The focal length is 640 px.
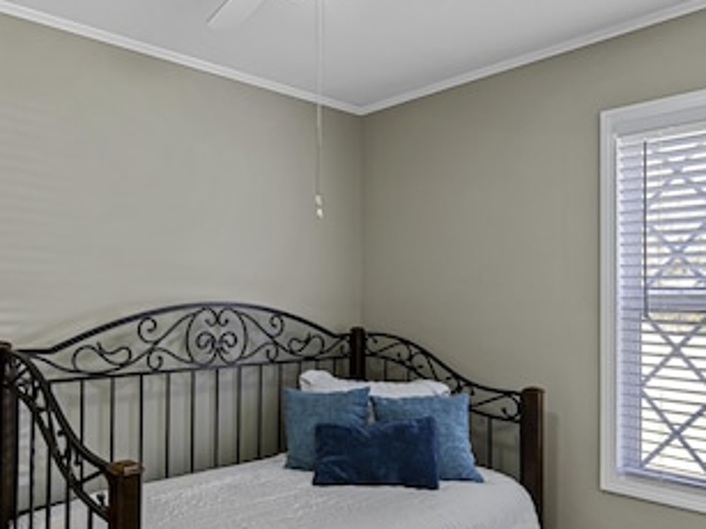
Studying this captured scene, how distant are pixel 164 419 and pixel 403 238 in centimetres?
170

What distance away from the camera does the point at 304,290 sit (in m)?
3.56

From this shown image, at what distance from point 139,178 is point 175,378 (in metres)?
0.93

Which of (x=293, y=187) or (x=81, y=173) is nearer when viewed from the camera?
(x=81, y=173)

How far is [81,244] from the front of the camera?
251 centimetres

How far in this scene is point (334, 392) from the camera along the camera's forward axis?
302 centimetres

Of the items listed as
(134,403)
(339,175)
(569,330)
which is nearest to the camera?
(134,403)

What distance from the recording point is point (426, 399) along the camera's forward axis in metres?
3.02

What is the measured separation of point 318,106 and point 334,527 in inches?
90.3

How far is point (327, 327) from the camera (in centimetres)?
368

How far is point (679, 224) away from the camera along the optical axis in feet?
9.58

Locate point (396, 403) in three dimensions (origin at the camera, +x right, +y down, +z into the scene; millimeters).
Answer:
(169, 642, 3003)

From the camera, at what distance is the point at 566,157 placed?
3201 mm

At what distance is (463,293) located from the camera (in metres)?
3.48

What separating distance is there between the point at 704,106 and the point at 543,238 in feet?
2.49

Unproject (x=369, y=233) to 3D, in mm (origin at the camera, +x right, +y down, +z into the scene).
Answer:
(54, -173, 3912)

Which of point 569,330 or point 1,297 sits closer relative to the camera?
point 1,297

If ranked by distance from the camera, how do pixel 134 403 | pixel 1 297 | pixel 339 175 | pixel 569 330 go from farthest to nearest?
pixel 339 175 → pixel 569 330 → pixel 134 403 → pixel 1 297

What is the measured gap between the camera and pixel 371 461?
2.67 meters

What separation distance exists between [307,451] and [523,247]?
1.42 metres

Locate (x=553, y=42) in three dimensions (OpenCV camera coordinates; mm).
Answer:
(829, -971, 3188)

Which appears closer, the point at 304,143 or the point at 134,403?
the point at 134,403

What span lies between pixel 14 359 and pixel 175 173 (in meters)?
1.19
